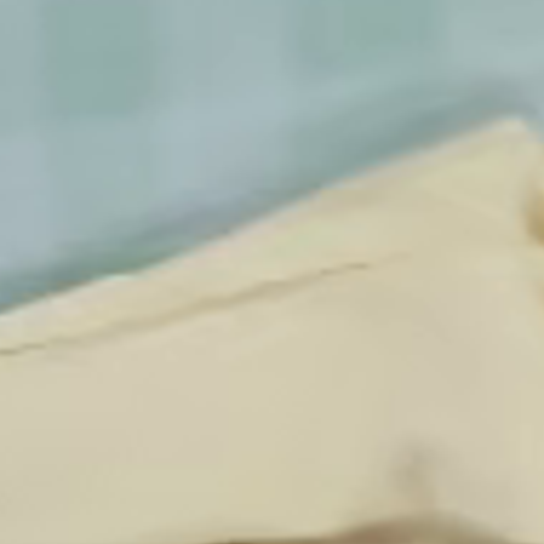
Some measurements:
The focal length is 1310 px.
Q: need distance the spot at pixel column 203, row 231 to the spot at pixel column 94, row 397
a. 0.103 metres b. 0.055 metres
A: b
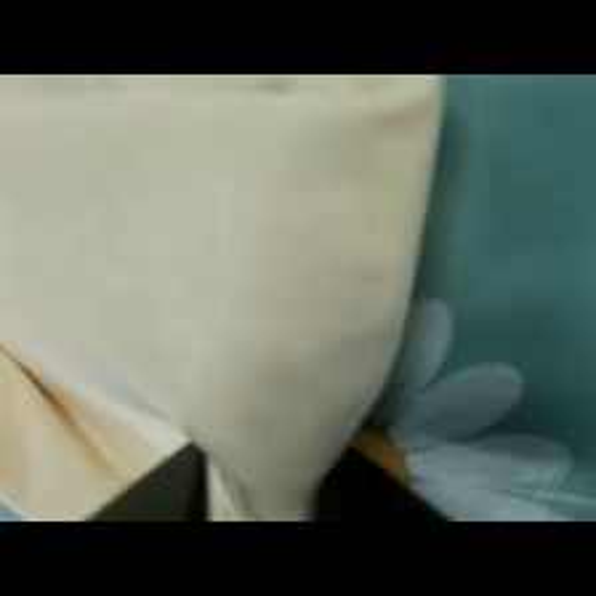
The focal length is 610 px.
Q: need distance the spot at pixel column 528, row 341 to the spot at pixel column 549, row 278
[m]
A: 0.016 metres
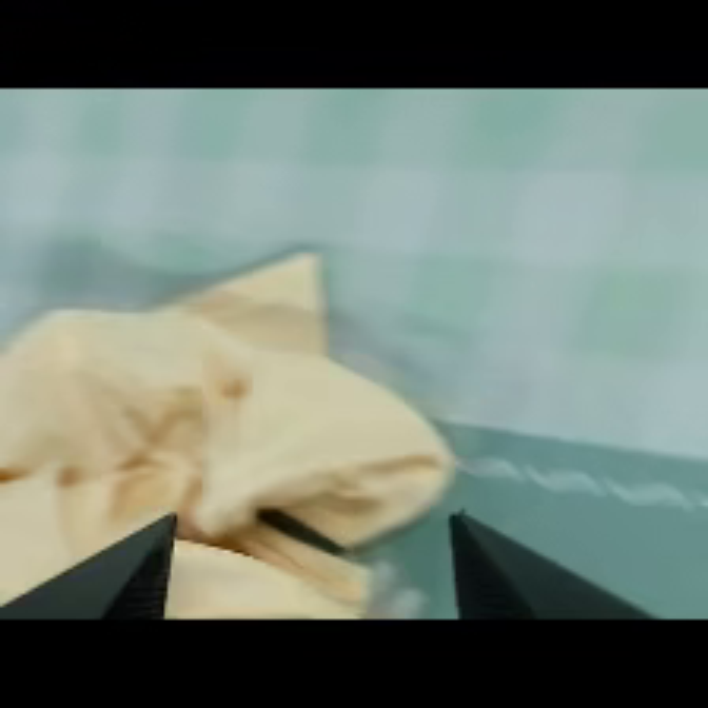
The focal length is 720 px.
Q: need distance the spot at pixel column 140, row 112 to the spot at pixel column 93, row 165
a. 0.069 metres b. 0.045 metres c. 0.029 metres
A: b
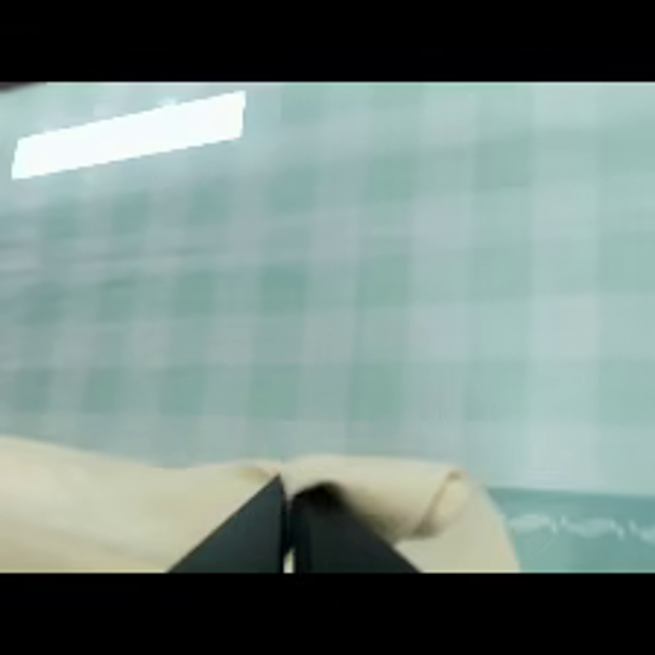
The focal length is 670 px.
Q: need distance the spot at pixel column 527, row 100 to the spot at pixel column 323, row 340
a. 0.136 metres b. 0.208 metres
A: b
